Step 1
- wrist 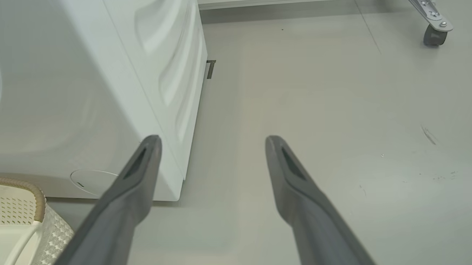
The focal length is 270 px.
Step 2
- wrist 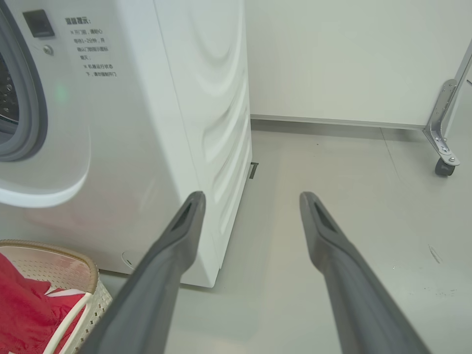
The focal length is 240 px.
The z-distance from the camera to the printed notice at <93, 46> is 202 millimeters.
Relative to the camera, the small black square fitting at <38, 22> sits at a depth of 215 millimeters.
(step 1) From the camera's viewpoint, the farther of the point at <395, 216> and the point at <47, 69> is the point at <395, 216>.
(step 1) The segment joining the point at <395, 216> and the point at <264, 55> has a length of 506 millimeters.
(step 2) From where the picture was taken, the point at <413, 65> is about 678 millimeters away.
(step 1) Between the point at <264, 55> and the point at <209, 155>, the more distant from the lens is the point at <264, 55>.
